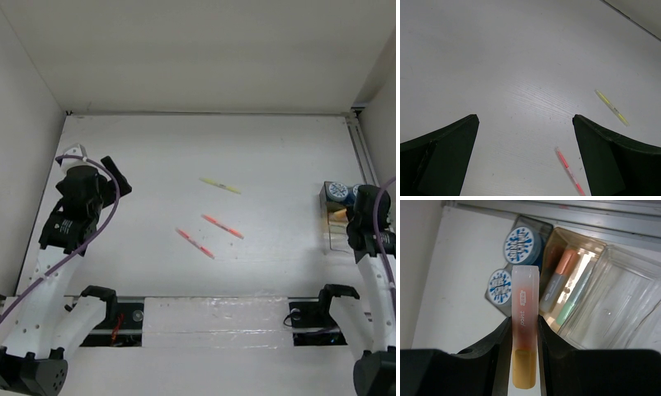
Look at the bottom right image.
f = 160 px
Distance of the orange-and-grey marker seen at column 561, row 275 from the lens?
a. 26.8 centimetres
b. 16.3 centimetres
a.
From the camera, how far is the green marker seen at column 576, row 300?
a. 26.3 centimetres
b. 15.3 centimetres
a.
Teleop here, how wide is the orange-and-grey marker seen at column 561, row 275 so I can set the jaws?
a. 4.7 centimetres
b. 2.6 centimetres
b.
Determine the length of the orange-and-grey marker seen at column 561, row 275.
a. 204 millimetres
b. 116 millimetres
b.
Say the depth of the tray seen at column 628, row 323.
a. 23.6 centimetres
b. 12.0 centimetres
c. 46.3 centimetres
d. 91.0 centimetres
a.
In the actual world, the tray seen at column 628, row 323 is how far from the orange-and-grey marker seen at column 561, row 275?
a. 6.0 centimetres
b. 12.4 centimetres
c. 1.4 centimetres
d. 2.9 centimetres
b.
